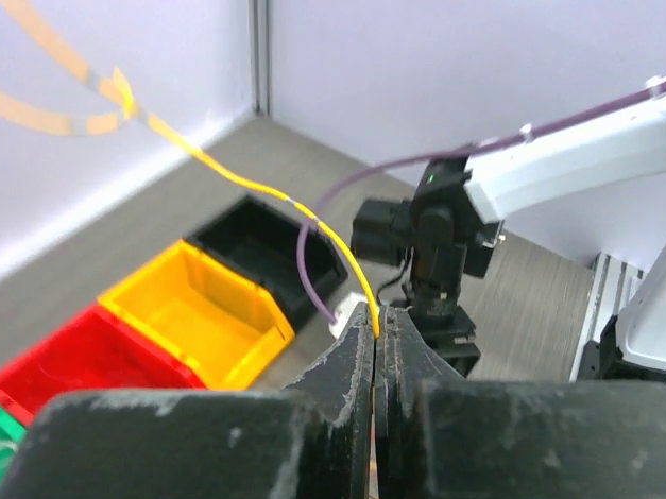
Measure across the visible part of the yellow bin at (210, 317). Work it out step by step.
Actual size: about 18.7 cm
Edge pixels: (143, 266), (269, 364)
Size in the image = sqrt((269 - 143)^2 + (364 - 266)^2) = 160 px
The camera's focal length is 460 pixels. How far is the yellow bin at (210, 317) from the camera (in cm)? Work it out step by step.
Depth = focal length * actual size / size in the image = 460 * 18.7 / 160 = 53.8 cm
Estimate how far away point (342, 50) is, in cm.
80.6
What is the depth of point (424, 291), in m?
0.488
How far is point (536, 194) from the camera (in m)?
0.387
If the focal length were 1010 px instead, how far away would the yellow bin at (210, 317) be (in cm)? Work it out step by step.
Depth = focal length * actual size / size in the image = 1010 * 18.7 / 160 = 118.0 cm
